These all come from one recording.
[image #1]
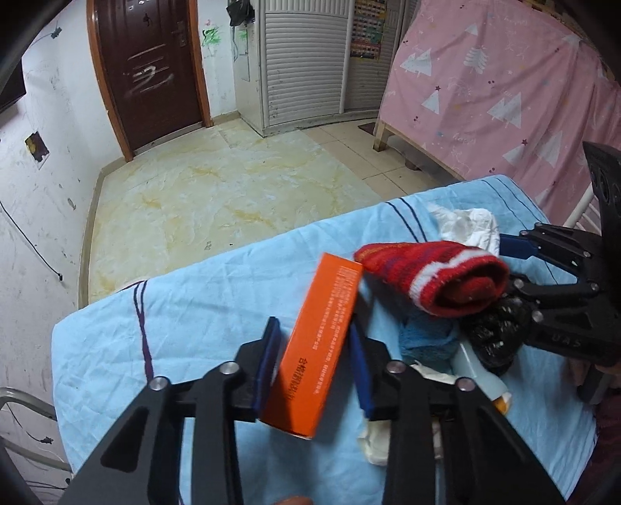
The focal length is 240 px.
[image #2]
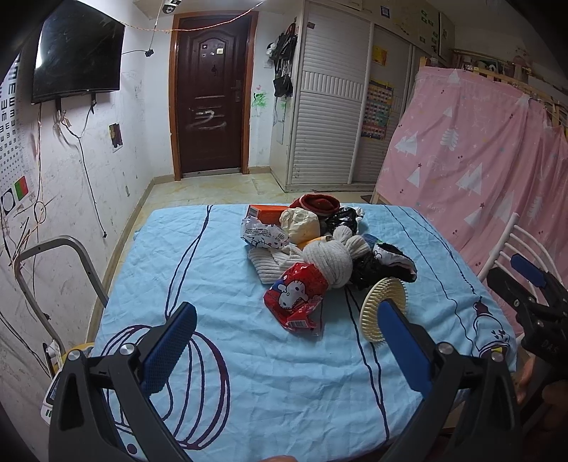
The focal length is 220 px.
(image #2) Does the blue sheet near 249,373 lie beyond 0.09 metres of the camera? yes
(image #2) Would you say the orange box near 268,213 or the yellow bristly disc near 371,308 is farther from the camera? orange box
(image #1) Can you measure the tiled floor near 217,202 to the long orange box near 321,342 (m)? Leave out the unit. 1.329
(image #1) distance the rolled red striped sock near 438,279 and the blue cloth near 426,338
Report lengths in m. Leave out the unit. 0.036
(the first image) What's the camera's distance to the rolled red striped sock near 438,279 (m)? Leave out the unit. 0.087
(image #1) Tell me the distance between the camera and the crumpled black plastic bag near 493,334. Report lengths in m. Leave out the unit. 0.099
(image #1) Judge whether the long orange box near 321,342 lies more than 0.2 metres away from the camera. no
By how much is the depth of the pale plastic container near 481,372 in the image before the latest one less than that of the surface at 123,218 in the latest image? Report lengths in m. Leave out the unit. 1.283
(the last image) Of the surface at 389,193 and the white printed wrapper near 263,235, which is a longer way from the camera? surface at 389,193
